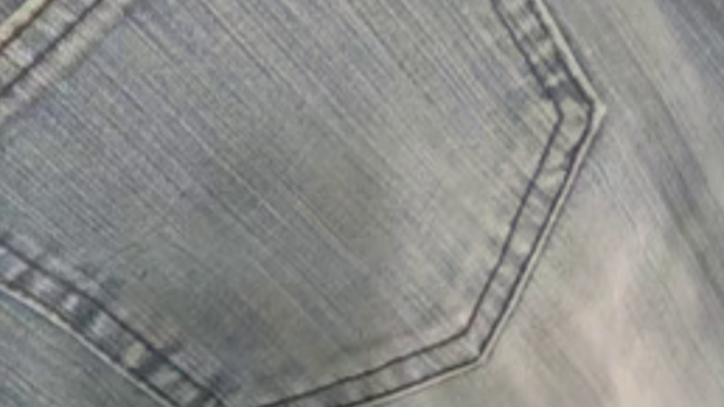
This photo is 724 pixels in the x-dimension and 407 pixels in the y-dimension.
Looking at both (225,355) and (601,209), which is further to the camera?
(601,209)

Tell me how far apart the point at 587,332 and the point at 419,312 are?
0.054m

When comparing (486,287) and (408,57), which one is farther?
(486,287)

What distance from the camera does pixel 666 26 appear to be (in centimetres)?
25.7

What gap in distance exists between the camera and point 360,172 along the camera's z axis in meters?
0.230

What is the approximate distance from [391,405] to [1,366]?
4.03 inches

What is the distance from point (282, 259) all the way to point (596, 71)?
0.097m

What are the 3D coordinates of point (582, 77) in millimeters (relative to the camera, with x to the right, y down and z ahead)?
(56, -33, 249)

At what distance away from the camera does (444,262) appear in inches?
9.66

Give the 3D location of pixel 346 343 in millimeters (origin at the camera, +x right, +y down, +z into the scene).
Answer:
(-5, 36, 239)

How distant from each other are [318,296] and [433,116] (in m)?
0.054

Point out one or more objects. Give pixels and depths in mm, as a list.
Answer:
- stitched back pocket (242,136): 215 mm

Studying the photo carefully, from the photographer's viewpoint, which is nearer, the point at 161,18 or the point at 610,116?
the point at 161,18

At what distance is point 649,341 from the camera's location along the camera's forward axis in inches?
11.05

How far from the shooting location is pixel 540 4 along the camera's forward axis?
24.0cm

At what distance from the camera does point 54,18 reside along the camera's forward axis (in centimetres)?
19.1

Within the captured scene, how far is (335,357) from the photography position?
0.239 m

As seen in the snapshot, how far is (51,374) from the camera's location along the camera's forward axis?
20.9 cm
